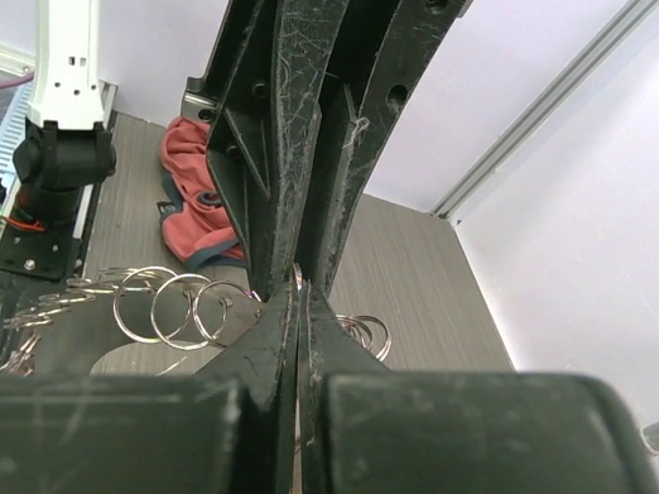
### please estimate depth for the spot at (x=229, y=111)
The spot at (x=229, y=111) lies at roughly 185 mm from the camera.

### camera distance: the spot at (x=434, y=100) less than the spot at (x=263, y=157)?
No

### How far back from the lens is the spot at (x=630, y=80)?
The spot at (x=630, y=80) sits 824 mm from the camera.

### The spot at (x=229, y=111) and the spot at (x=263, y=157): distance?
The direct distance between the spot at (x=229, y=111) and the spot at (x=263, y=157) works out to 24 mm.

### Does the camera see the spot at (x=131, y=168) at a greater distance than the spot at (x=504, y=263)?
No

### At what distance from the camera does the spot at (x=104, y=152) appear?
The depth at the spot at (x=104, y=152) is 507 mm.

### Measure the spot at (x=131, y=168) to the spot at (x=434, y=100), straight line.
The distance from the spot at (x=131, y=168) to the spot at (x=434, y=100) is 549 mm.

